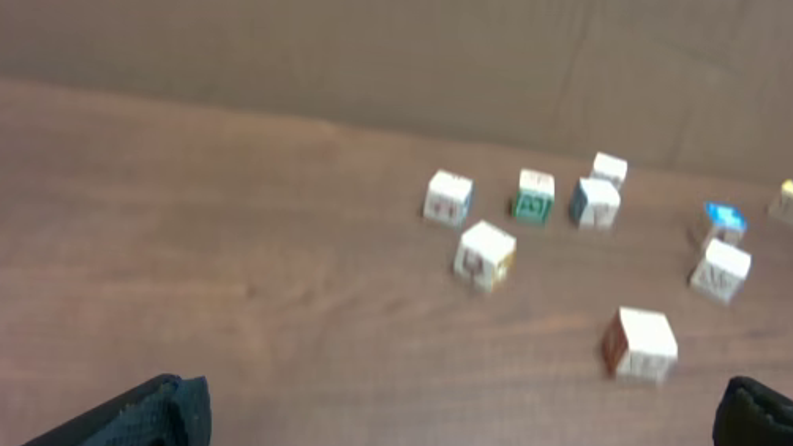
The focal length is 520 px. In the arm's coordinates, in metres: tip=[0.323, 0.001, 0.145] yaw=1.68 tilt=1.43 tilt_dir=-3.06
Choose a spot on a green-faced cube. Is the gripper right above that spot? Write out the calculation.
Green-faced cube: at (533, 201)
Where the gripper would land: below the picture
Offset right in the picture ~ 0.099 m
Offset up in the picture ~ 0.304 m
Picture right, in the arm's axes = (cos(yaw), sin(yaw)) = (cos(1.68), sin(1.68)) = (-0.109, 0.994)
Picture up, in the arm's axes = (-sin(yaw), cos(yaw)) = (-0.994, -0.109)
Move = offset right * picture right + offset up * picture up = 0.099 * (-0.109, 0.994) + 0.304 * (-0.994, -0.109) = (-0.313, 0.065) m
Goal = tip + move = (0.323, 0.001) + (-0.313, 0.065) = (0.010, 0.066) m
Distance to move = sqrt((-0.313)**2 + 0.065**2) = 0.320 m
Lined up (within 0.02 m)? 0.320 >= 0.02, so no
